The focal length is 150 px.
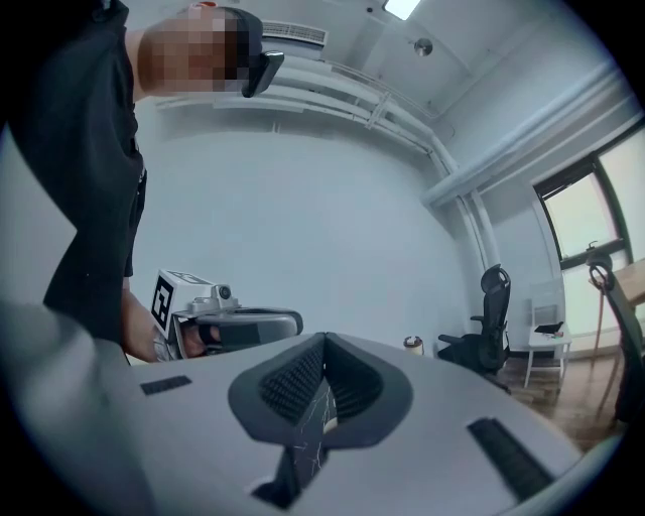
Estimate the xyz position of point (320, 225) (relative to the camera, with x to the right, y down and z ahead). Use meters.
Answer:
(-0.026, -0.240, 1.074)

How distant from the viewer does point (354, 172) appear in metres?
1.344

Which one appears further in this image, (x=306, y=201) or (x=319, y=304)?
(x=306, y=201)

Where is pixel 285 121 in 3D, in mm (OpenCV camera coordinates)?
(-412, -1455, 1261)

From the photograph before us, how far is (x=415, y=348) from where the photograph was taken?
0.593m

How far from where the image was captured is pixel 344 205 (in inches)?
46.95

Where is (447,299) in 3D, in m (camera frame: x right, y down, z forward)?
(1.346, 0.451, 1.363)

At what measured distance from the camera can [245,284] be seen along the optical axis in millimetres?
811

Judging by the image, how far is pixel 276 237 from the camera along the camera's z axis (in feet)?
3.099

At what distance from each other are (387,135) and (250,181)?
2.061m

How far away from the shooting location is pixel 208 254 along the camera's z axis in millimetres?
775

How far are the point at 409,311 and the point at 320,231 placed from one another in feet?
3.233

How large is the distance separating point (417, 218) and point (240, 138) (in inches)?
76.31

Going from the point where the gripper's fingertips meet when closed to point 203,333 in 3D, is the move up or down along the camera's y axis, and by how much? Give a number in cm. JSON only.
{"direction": "down", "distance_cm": 3.3}

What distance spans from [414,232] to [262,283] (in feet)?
4.818

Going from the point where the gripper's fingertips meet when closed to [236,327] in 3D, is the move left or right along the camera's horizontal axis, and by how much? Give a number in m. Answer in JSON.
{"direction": "left", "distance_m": 0.080}

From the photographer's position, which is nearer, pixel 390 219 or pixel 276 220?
pixel 276 220

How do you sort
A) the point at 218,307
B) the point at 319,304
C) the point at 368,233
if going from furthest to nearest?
the point at 368,233
the point at 319,304
the point at 218,307

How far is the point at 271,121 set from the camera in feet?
3.939

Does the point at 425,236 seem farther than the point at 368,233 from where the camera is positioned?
Yes

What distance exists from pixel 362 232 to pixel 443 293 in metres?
1.149

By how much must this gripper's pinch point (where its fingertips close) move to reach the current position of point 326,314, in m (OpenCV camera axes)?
(0.016, 0.301, 0.814)

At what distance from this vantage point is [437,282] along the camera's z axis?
1.360 m

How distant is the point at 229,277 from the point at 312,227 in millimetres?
628

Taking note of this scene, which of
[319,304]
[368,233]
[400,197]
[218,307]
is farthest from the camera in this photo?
[400,197]

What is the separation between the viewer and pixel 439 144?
1260 mm

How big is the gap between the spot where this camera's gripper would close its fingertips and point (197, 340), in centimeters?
15.4
